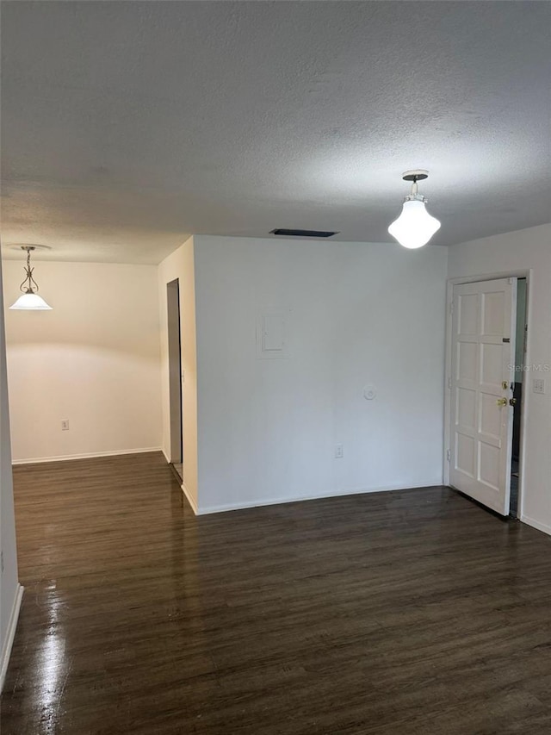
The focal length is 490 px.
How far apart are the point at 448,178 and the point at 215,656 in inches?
106

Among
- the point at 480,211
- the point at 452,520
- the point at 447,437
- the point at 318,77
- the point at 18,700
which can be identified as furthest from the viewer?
the point at 447,437

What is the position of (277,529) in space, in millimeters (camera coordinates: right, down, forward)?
(18, 1326, 4027)

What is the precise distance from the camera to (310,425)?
461 cm

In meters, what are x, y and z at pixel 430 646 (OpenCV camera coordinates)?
(0.81, 1.46, 2.57)

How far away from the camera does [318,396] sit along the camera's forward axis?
462cm

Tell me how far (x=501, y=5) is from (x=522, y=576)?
3287mm

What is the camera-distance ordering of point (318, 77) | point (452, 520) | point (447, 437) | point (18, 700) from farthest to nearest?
1. point (447, 437)
2. point (452, 520)
3. point (18, 700)
4. point (318, 77)

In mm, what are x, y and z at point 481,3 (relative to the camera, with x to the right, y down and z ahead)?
(471, -833, 1124)

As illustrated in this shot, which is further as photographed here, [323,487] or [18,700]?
[323,487]

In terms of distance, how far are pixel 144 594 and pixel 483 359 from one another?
3.37 meters

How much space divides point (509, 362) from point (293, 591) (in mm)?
2567

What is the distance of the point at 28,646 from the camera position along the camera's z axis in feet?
8.40

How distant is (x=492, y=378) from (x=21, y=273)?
5192 mm

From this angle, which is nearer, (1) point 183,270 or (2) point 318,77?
(2) point 318,77

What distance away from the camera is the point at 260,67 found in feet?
4.58

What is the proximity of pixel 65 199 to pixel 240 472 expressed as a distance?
264 centimetres

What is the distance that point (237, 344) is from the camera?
14.2 feet

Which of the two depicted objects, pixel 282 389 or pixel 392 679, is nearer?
pixel 392 679

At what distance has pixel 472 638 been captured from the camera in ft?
8.67

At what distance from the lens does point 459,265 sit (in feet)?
15.5

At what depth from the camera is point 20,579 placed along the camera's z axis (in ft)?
10.6

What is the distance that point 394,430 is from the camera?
4902 millimetres
